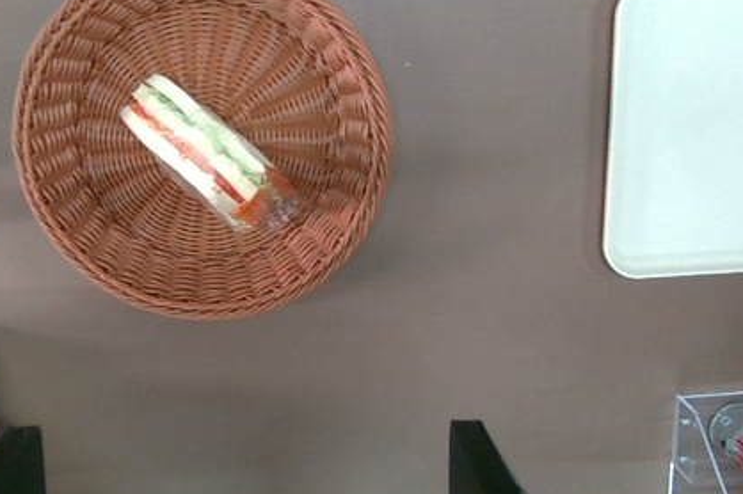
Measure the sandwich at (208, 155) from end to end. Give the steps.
Actual span ≈ 15.8 cm
Opposite edges: (135, 89), (283, 223)
Span in the image = √((283 − 135)² + (223 − 89)²) = 200 px
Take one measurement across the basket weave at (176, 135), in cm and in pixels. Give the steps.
Actual span ≈ 29.3 cm
Opposite edges: (13, 135), (390, 135)
Span in the image = 390 − 13 = 377 px
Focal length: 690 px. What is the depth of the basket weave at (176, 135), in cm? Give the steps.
Depth = focal length × actual span ÷ span in the image = 690 × 29.3 ÷ 377 = 53.6 cm
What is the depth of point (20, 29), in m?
0.571
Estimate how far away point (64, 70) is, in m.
0.545
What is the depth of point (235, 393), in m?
0.650
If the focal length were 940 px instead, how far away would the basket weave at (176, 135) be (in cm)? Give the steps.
Depth = focal length × actual span ÷ span in the image = 940 × 29.3 ÷ 377 = 73.1 cm
